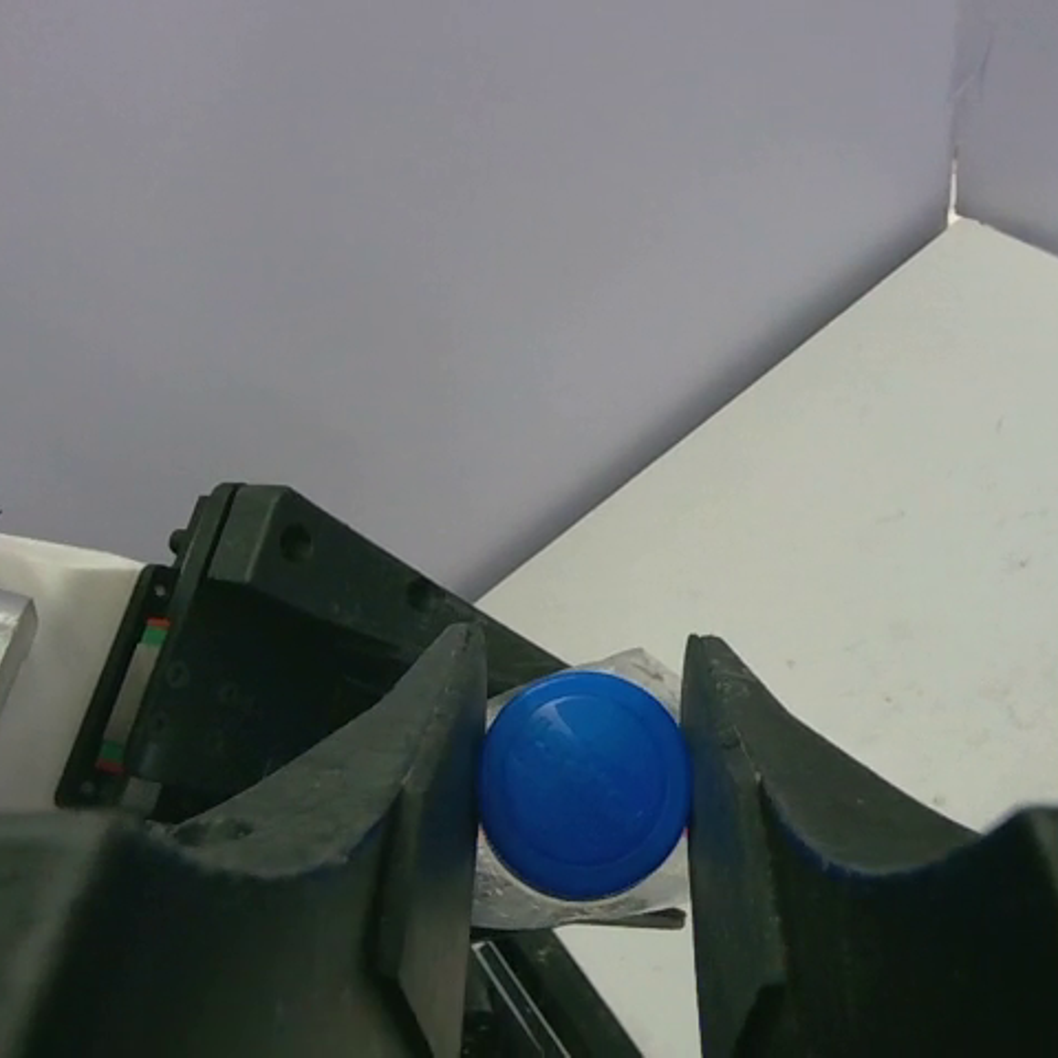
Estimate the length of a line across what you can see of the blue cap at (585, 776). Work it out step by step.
Physical size ≈ 2.7 cm
Edges: (585, 671), (585, 898)
Size in the image = 898 − 671 = 227 px
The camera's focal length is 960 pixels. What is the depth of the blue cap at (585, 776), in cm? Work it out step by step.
Depth = focal length × physical size / size in the image = 960 × 2.7 / 227 = 11.4 cm
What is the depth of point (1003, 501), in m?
0.73
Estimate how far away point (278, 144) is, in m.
0.51
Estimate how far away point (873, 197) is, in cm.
84.1
